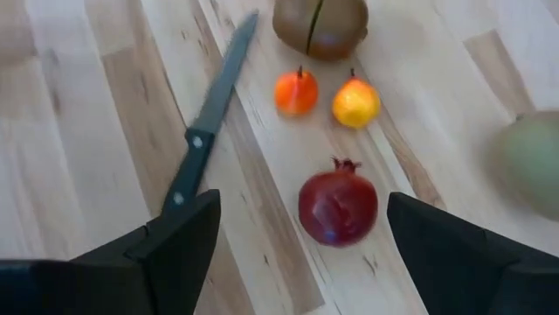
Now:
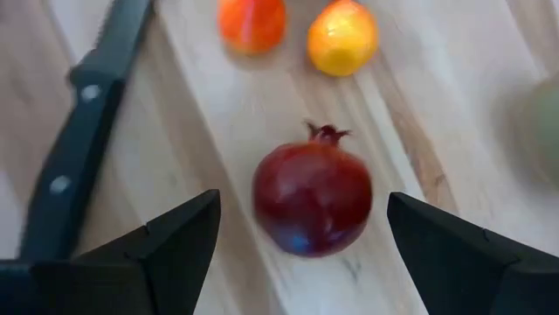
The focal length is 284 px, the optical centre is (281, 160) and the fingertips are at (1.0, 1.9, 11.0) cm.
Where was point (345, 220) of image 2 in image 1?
[359, 221]
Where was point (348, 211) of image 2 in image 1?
[361, 215]
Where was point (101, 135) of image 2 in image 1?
[202, 168]
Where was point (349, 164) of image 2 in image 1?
[361, 184]
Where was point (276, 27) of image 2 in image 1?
[311, 99]
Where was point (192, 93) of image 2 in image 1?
[256, 141]
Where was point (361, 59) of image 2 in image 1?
[368, 116]
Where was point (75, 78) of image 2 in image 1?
[188, 135]
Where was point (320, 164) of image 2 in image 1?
[342, 183]
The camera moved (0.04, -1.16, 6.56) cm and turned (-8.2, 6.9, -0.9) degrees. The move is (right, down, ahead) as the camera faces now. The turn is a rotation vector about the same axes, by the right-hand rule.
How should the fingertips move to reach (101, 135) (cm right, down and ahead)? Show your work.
Match in image 1: (202, 168)
Lens distortion: small
Without the rotation = (202, 168) rotated by (8.2, -6.9, 0.9) degrees = (163, 125)
Shift in x = 163 - 101 = 62 px
Pixels from centre = 163 - 281 = -118 px
Depth = (focal length * move right - pixels from centre * move ahead) / shift = (284 * 0.04 - (-118) * 6.56) / 62 = (11.36 - (-774.08)) / 62 = 785.44 / 62 = 12.7 cm
Right of the camera = (x - centre x) * depth / focal length = (101 - 281) * 12.7 / 284 = -8.0 cm
Down from the camera = (y - centre y) * depth / focal length = (135 - 160) * 12.7 / 284 = -1.1 cm
From the fingertips = (right, down, depth) - fingertips = (-8.0, -1.1, 12.7) - (1.0, 1.9, 11.0) = (-9.0, -3.0, 1.7) cm
If I closed now, would that point be between the fingertips? no
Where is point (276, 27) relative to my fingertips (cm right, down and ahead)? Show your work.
Match in image 1: (311, 99)
Lens distortion: small
Without the rotation = (311, 99) rotated by (8.2, -6.9, 0.9) degrees = (278, 56)
Shift in y = 56 - 27 = 29 px
Pixels from centre = 56 - 160 = -104 px
Depth = (focal length * move down - pixels from centre * move ahead) / shift = (284 * (-1.16) - (-104) * 6.56) / 29 = (-329.44 - (-682.24)) / 29 = 352.8 / 29 = 12.2 cm
Right of the camera = (x - centre x) * depth / focal length = (276 - 281) * 12.2 / 284 = -0.2 cm
Down from the camera = (y - centre y) * depth / focal length = (27 - 160) * 12.2 / 284 = -5.7 cm
From the fingertips = (right, down, depth) - fingertips = (-0.2, -5.7, 12.2) - (1.0, 1.9, 11.0) = (-1.2, -7.6, 1.2) cm
If I closed now, would that point be between the fingertips? no
